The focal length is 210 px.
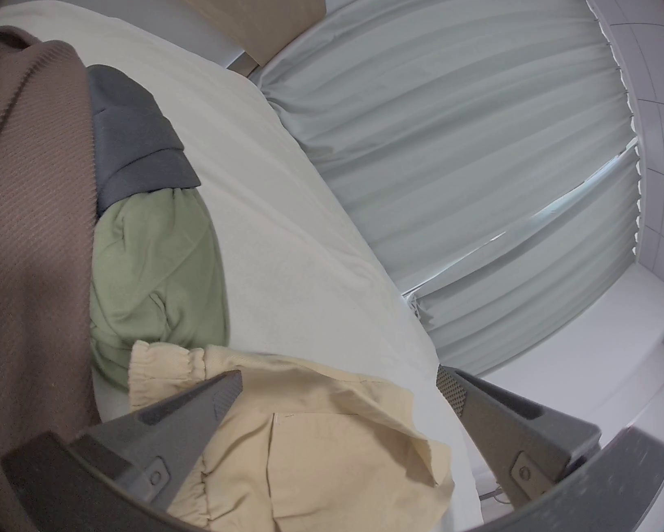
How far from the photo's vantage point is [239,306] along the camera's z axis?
174 millimetres

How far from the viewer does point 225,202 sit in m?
0.223

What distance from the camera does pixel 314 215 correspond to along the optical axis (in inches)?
19.92

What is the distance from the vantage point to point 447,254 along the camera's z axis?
3.710 feet

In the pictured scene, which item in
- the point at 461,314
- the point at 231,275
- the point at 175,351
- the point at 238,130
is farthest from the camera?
the point at 461,314

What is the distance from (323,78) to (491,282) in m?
1.490

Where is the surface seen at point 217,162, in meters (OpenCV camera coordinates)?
(-0.149, -0.134, 0.238)

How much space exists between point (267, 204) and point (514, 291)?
1666 mm

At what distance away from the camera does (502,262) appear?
1.103m

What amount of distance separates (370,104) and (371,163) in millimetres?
272

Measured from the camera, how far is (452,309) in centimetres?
130.7

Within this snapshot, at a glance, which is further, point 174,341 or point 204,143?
point 204,143

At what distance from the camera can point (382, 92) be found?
29.90 inches

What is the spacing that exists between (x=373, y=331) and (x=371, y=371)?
0.120 m

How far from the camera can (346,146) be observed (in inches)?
34.80

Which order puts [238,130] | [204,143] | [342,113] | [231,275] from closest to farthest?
[231,275], [204,143], [238,130], [342,113]

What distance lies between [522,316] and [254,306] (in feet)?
6.429

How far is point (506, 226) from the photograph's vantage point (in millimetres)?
998

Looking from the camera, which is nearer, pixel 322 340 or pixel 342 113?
pixel 322 340

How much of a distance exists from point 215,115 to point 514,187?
135.2 centimetres

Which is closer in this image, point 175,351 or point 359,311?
point 175,351

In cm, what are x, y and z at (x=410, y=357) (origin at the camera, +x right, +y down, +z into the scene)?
(24.8, 29.1, 61.5)

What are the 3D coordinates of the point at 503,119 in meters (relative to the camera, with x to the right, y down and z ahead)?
(0.847, -0.727, 0.724)
